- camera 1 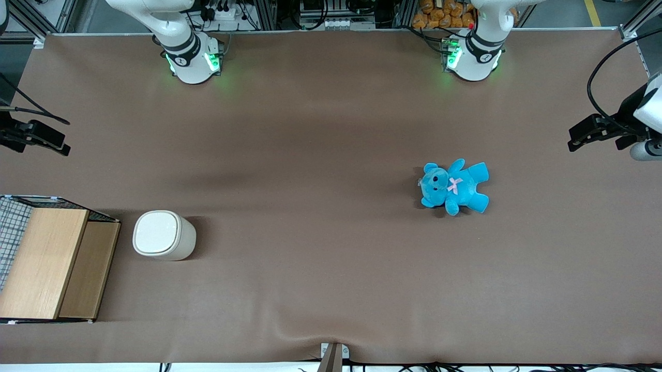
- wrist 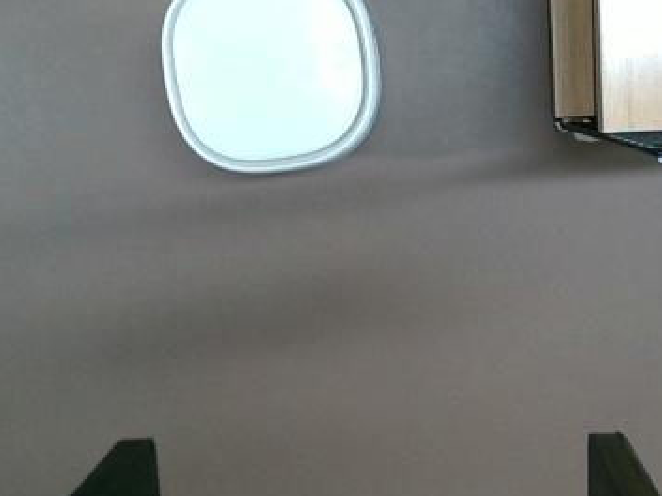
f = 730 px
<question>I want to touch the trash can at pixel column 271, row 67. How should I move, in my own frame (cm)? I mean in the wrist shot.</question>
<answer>Left by 8.6 cm / up by 8.5 cm / forward by 30.3 cm</answer>
